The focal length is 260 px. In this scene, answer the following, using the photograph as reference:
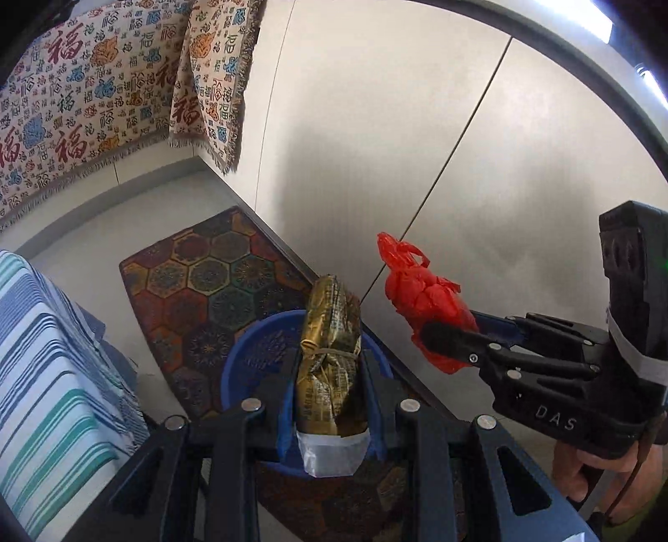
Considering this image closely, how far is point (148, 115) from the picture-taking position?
0.528m

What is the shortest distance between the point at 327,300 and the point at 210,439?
7.6cm

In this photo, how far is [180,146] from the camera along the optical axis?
2.123ft

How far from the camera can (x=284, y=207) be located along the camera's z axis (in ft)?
1.995

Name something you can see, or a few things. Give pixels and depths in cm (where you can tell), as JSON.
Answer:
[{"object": "gold packet", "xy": [329, 355], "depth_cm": 9.6}, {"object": "striped table", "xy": [45, 375]}]

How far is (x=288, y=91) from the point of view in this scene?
407 mm

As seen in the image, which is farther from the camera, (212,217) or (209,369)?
(212,217)

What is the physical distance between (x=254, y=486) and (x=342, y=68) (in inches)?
19.42

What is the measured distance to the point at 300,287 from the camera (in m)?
0.719

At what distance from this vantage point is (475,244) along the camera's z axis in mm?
331

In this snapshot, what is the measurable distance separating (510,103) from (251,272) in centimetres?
70.0

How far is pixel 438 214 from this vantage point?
13.84 inches

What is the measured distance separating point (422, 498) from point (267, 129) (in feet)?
2.126

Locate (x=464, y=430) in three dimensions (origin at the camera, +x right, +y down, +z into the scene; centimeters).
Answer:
(4.3, 4.5, 6.3)

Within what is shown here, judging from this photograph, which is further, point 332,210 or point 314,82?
point 332,210

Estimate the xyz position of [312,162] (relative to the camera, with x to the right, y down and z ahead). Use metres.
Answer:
(-0.034, -0.253, 0.473)

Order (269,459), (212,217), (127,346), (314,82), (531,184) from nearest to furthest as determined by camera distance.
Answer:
(269,459) < (531,184) < (314,82) < (127,346) < (212,217)

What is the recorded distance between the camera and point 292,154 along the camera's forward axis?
1.637ft
